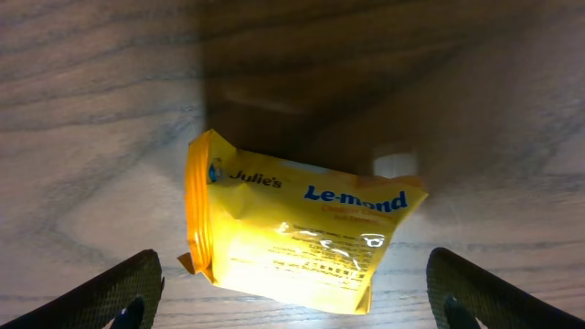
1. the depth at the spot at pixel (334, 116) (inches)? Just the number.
3.9
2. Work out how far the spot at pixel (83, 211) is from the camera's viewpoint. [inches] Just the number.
5.0
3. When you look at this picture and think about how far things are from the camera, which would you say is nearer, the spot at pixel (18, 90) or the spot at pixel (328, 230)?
spot at pixel (328, 230)
